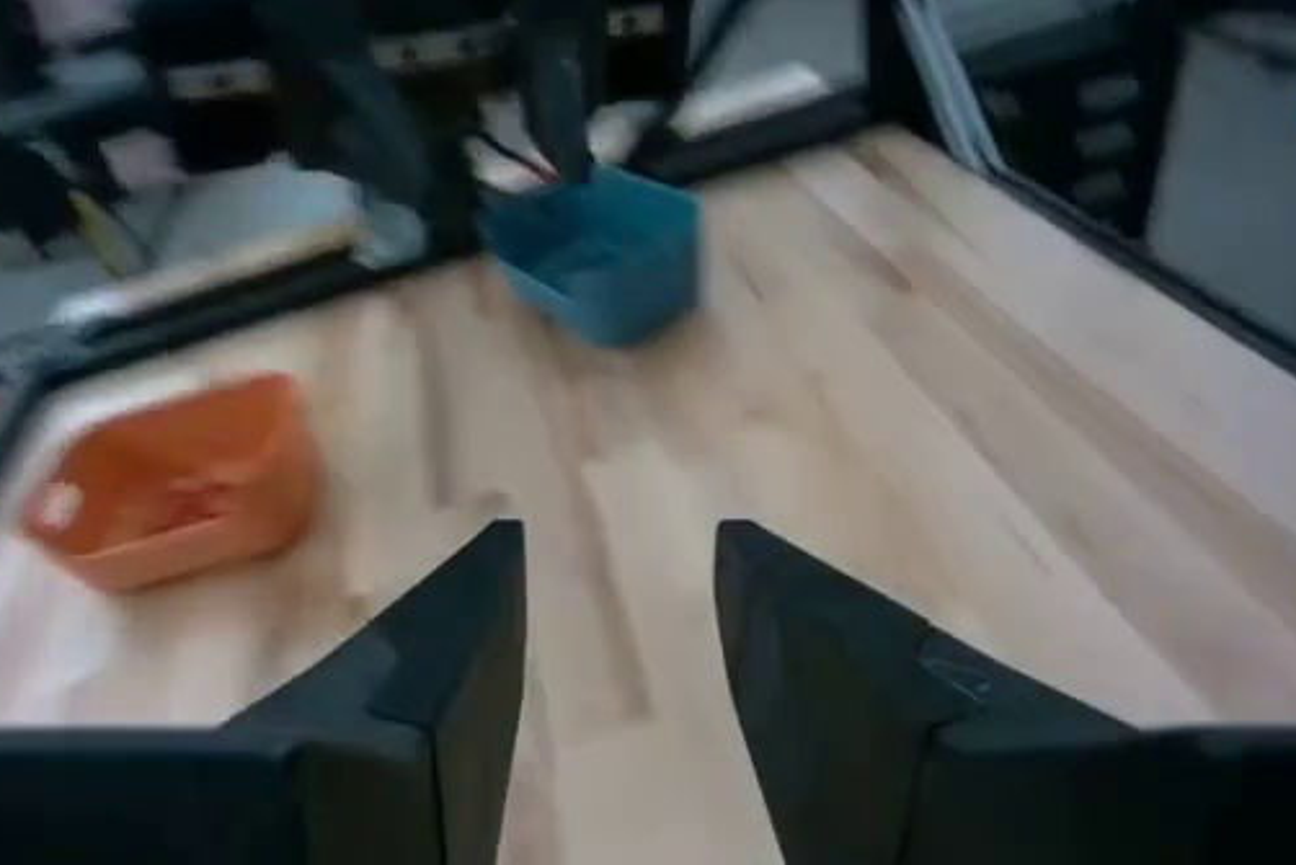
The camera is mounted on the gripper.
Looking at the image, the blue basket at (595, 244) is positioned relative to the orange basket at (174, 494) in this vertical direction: up.
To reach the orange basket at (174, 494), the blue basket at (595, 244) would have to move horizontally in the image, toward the left.
